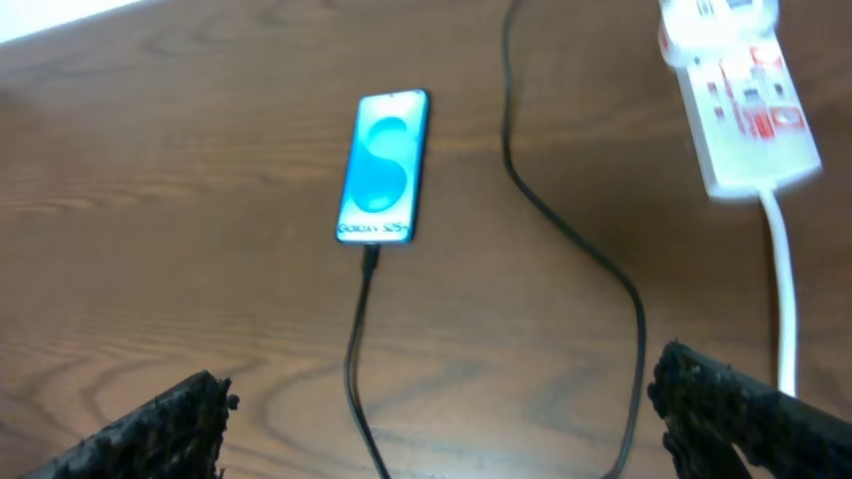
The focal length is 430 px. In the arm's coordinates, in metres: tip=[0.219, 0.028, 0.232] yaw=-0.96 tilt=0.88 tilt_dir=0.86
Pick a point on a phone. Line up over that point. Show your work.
Phone: pixel (377, 218)
Going straight down, the gripper lands at: (518, 417)
Gap right in the picture ~ -0.109 m
Gap up in the picture ~ 0.162 m
Picture right, in the arm's axes = (cos(yaw), sin(yaw)) = (cos(-0.96), sin(-0.96)) = (0.574, -0.819)
Picture up, in the arm's axes = (-sin(yaw), cos(yaw)) = (0.819, 0.574)
Move = gap right * picture right + gap up * picture up = -0.109 * (0.574, -0.819) + 0.162 * (0.819, 0.574) = (0.070, 0.182) m
Goal = tip + move = (0.219, 0.028) + (0.070, 0.182) = (0.289, 0.210) m
Length of the move = sqrt(0.070**2 + 0.182**2) = 0.195 m
Already lined up (within 0.02 m)? 0.195 >= 0.02, so no
